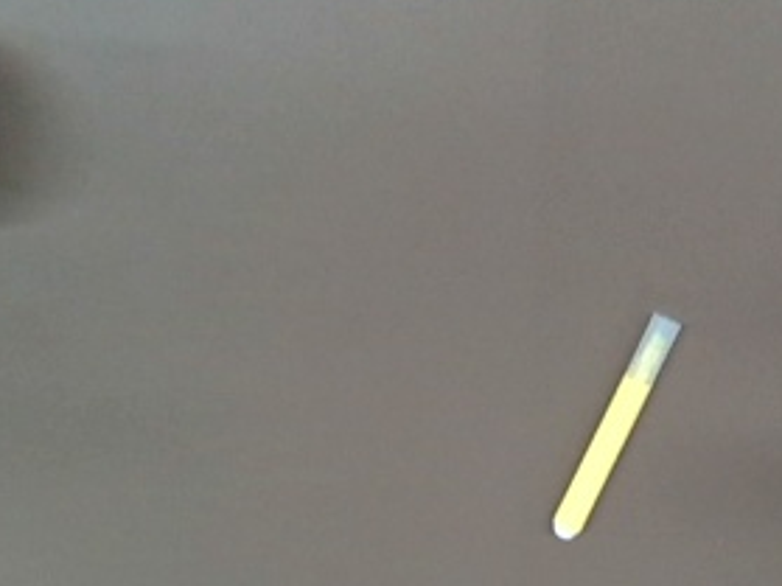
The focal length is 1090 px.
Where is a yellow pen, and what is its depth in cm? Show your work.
Pixel: (651, 351)
Opposite edges: (561, 538), (667, 318)
Apparent size = sqrt((667 - 561)^2 + (538 - 318)^2) = 244 px
Actual size: about 13.4 cm
Distance = focal length * actual size / apparent size = 1090 * 13.4 / 244 = 59.9 cm
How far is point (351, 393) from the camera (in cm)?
58.0
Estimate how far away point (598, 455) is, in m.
0.576
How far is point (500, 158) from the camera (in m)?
0.545
